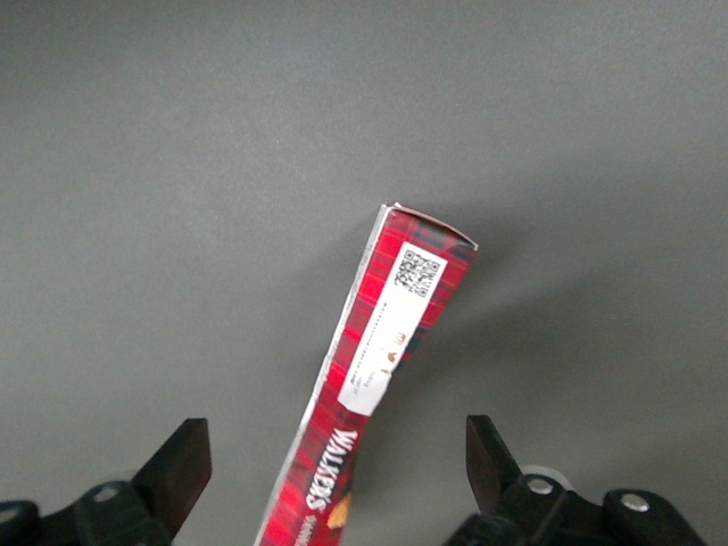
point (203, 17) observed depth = 25.8 cm
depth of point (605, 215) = 27.1 cm
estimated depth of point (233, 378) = 29.7 cm
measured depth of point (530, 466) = 30.2 cm
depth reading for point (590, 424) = 29.6 cm
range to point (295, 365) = 29.4 cm
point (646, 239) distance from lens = 27.3 cm
